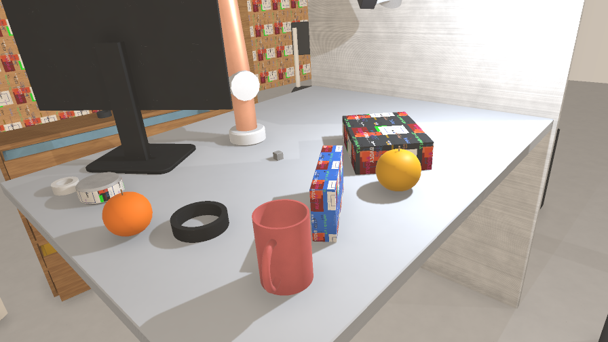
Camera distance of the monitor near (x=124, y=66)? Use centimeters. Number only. 85.5
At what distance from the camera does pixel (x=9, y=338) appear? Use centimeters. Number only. 135.6
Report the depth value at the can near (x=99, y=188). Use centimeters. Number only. 76.1
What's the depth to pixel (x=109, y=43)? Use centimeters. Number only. 83.3
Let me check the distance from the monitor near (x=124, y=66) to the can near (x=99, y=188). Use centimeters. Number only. 27.6
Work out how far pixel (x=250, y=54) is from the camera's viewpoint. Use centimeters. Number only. 284.5
